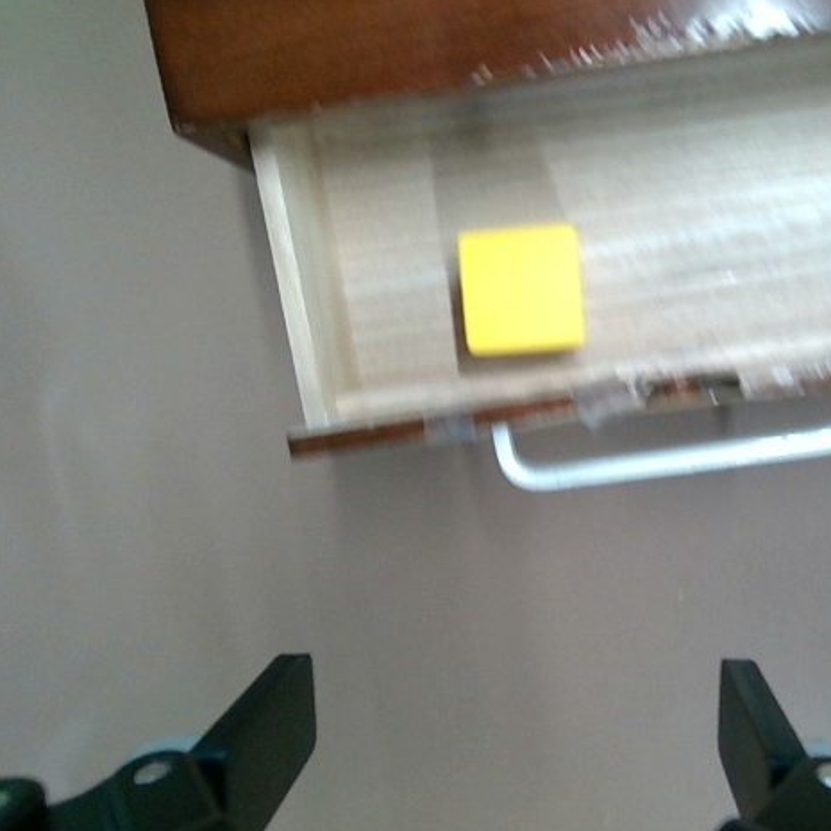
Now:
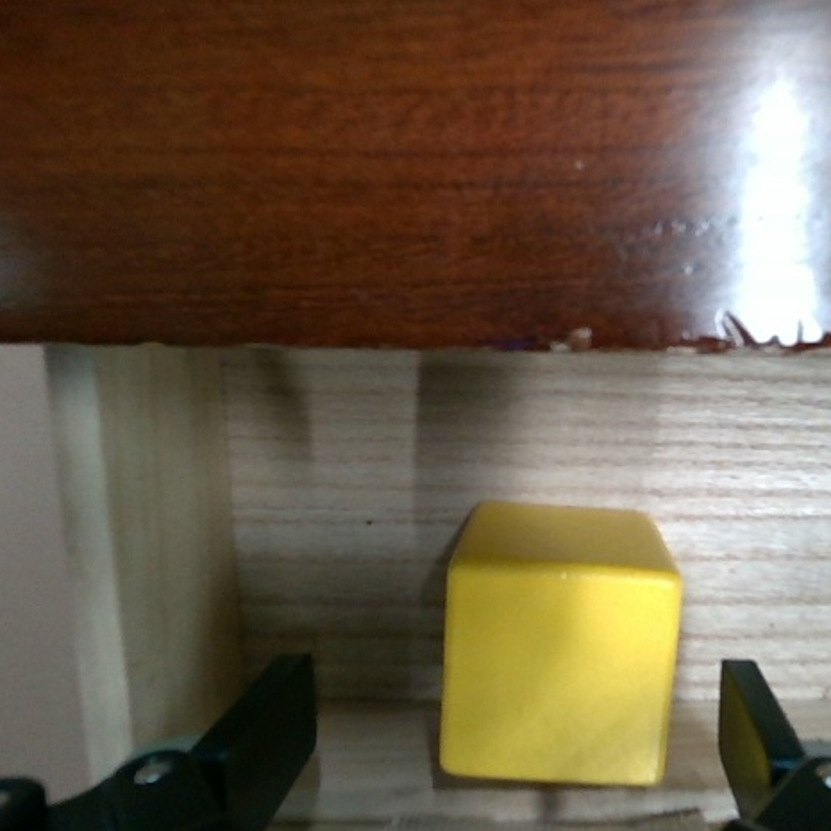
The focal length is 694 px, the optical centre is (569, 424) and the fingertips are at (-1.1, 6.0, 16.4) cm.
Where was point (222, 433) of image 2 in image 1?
[331, 228]
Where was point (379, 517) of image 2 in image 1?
[422, 264]
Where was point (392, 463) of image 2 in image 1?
[425, 230]
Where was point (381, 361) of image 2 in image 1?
[411, 172]
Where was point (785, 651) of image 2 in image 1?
[670, 311]
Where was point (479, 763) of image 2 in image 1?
[488, 342]
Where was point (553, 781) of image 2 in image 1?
[528, 351]
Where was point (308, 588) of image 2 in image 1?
[388, 314]
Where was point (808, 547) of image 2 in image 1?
[672, 245]
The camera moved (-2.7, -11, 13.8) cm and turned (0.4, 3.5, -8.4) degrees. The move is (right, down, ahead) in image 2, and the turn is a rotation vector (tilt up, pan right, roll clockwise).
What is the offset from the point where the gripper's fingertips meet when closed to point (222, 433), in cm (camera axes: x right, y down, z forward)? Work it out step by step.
In image 1: (331, 228)
Lens distortion: small
Without the rotation = (331, 228) rotated by (-0.4, -3.5, 8.4) degrees = (315, 193)
Shift in y = 193 - 433 = -240 px
Pixels from centre = 193 - 424 = -231 px
Depth = (focal length · move down - pixels from centre · move ahead) / shift = (694 · (-11) - (-231) · 13.8) / (-240) = (-7634 - (-3187.8)) / (-240) = -4446.2 / (-240) = 18.5 cm
Right of the camera = (x - centre x) · depth / focal length = (222 - 569) · 18.5 / 694 = -9.2 cm
Down from the camera = (y - centre y) · depth / focal length = (433 - 424) · 18.5 / 694 = 0.2 cm
From the fingertips = (right, down, depth) - fingertips = (-9.2, 0.2, 18.5) - (-1.1, 6.0, 16.4) = (-8.1, -5.8, 2.1) cm
Between the fingers? no
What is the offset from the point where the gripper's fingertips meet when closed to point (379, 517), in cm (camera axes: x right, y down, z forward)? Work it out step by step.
In image 1: (422, 264)
Lens distortion: small
Without the rotation = (422, 264) rotated by (-0.4, -3.5, 8.4) degrees = (403, 244)
Shift in y = 244 - 517 = -273 px
Pixels from centre = 244 - 424 = -180 px
Depth = (focal length · move down - pixels from centre · move ahead) / shift = (694 · (-11) - (-180) · 13.8) / (-273) = (-7634 - (-2484)) / (-273) = -5150 / (-273) = 18.9 cm
Right of the camera = (x - centre x) · depth / focal length = (379 - 569) · 18.9 / 694 = -5.2 cm
Down from the camera = (y - centre y) · depth / focal length = (517 - 424) · 18.9 / 694 = 2.5 cm
From the fingertips = (right, down, depth) - fingertips = (-5.2, 2.5, 18.9) - (-1.1, 6.0, 16.4) = (-4.1, -3.5, 2.5) cm
Between the fingers? no
